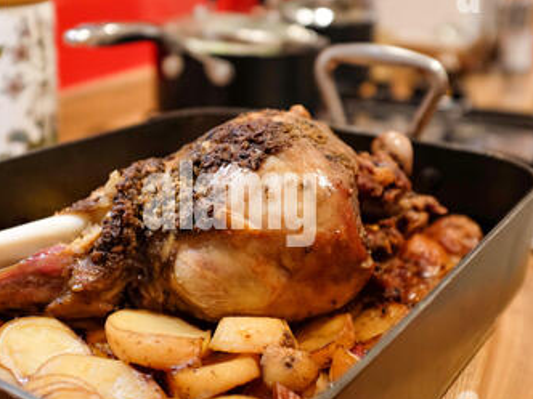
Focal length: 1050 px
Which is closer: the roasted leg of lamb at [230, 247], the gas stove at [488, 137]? The roasted leg of lamb
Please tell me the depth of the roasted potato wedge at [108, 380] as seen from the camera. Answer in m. 0.512 m
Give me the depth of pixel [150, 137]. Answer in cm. 70.6 cm
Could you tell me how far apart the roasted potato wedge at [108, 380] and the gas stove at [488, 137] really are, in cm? 61.9 cm
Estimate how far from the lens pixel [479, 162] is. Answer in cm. 66.3 cm
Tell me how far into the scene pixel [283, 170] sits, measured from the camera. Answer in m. 0.541 m
